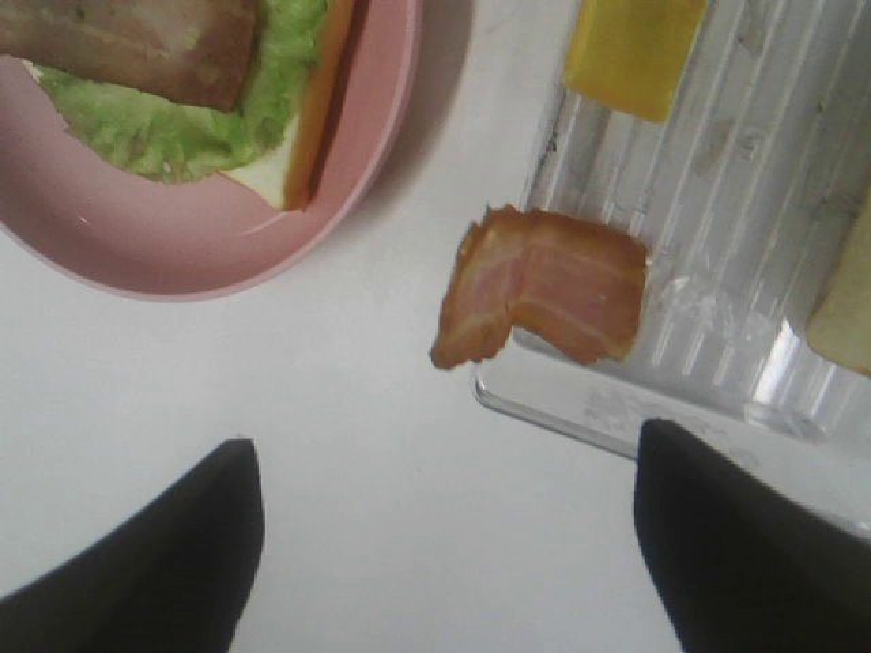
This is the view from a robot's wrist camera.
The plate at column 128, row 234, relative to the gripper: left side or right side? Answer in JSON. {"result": "left"}
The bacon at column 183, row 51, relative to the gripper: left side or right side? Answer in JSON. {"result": "left"}
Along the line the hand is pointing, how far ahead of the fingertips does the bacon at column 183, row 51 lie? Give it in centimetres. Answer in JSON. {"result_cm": 15.2}
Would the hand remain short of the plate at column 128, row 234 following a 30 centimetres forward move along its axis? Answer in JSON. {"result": false}
